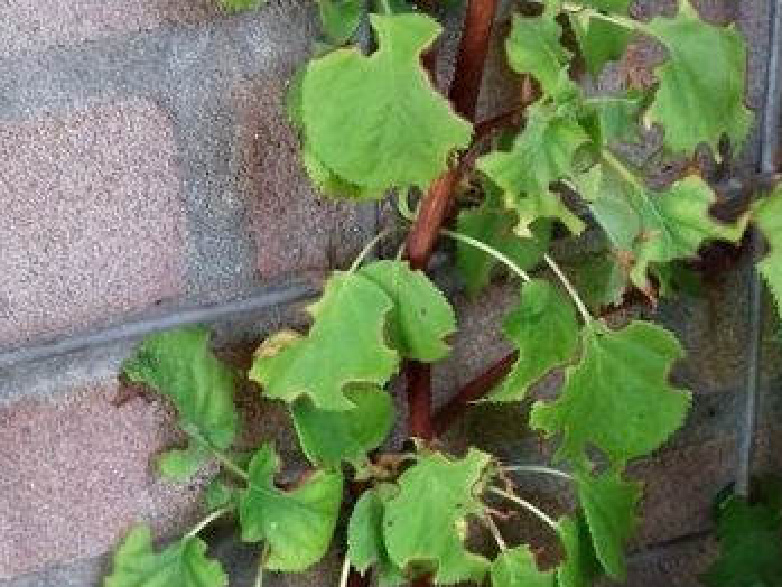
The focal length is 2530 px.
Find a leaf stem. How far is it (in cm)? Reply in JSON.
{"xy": [489, 252], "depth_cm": 86.2}
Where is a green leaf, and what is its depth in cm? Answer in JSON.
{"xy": [382, 110], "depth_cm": 78.0}
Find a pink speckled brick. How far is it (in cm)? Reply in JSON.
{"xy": [45, 225], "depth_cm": 84.7}
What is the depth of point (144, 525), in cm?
90.4
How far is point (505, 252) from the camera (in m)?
0.882
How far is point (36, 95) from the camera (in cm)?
82.9
